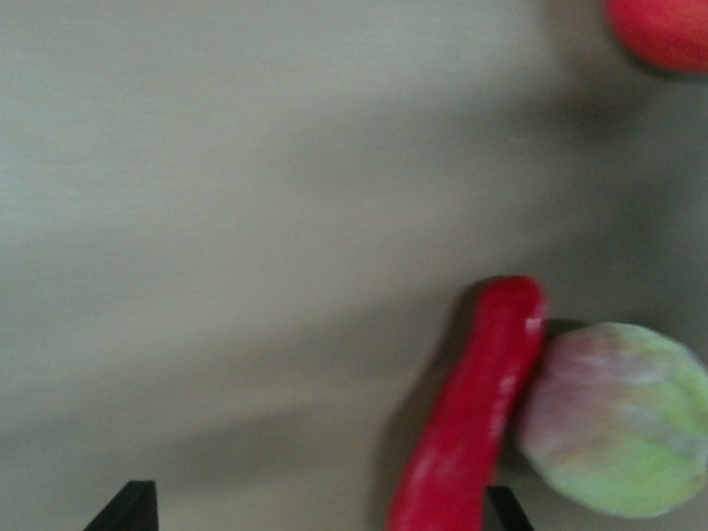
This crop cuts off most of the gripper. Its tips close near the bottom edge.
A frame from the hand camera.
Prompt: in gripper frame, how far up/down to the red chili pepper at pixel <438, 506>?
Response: You'd move 2.7 cm down.

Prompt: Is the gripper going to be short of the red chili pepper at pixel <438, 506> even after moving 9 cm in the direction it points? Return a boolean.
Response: false

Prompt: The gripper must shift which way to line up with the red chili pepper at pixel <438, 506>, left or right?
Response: I'm going with right.

